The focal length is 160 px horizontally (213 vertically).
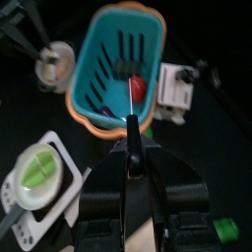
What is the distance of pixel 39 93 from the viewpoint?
1.666ft

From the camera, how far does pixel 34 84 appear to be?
52.1cm

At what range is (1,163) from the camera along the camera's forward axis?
1.440ft

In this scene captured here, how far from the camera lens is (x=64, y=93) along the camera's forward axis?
1.637 ft

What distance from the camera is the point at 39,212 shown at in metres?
0.368
